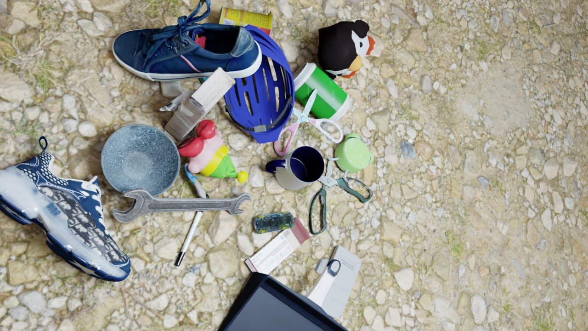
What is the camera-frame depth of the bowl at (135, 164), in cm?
77.8
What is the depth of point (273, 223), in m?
0.888
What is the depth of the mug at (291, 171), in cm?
90.7
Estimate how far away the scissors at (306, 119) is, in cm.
94.7
